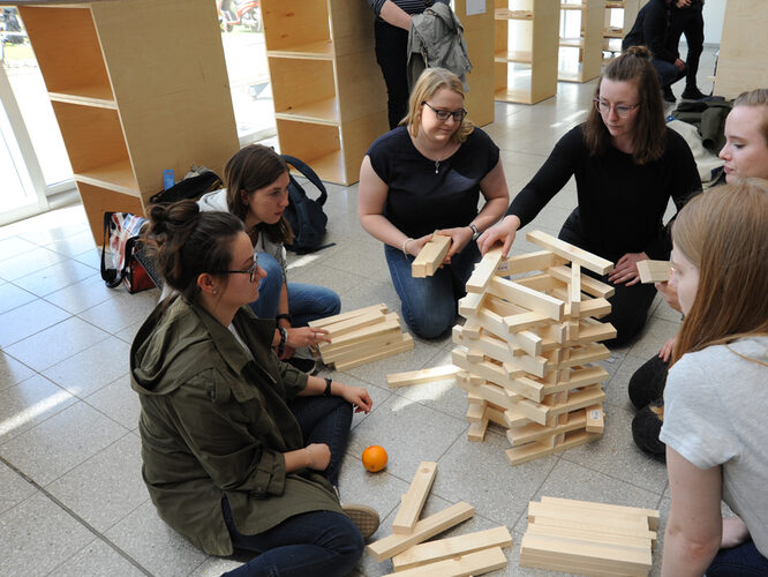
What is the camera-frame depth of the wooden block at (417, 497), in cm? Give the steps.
Edges: (428, 461), (401, 533)
Actual span across the line of sight ≈ 25.6 cm
Span in pixels = √((428 - 401)² + (533 - 461)²) = 77 px
Focal length ≈ 600 px
Depth = focal length · actual span / span in pixels = 600 · 25.6 / 77 = 199.5 cm
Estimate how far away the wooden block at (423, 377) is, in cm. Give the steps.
Edges: (387, 381), (459, 371)
Actual span across the line of sight ≈ 32.1 cm
Span in pixels = √((459 - 387)² + (381 - 371)²) = 73 px
Depth = focal length · actual span / span in pixels = 600 · 32.1 / 73 = 263.8 cm
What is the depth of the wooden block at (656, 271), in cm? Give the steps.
Edges: (637, 271), (671, 271)
Actual span across the line of sight ≈ 11.6 cm
Span in pixels = 671 - 637 = 34 px
Depth = focal length · actual span / span in pixels = 600 · 11.6 / 34 = 204.7 cm
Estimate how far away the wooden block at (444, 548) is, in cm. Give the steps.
Edges: (392, 561), (510, 535)
Actual span across the line of sight ≈ 37.1 cm
Span in pixels = √((510 - 392)² + (561 - 535)²) = 121 px
Depth = focal length · actual span / span in pixels = 600 · 37.1 / 121 = 184.0 cm
